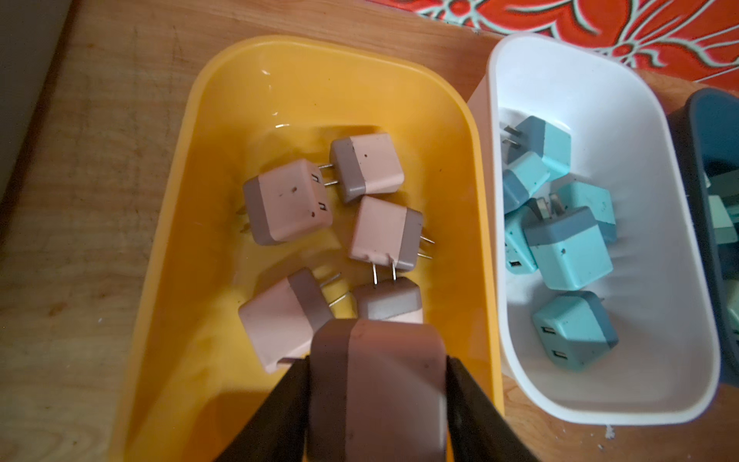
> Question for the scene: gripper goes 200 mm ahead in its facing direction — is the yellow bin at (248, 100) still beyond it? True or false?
false
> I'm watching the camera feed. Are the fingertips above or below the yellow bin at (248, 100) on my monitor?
below
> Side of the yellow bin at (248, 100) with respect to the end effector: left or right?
left
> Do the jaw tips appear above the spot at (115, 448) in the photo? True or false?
true
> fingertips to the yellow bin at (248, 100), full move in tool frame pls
81 mm to the left, 79 mm up and 120 mm forward
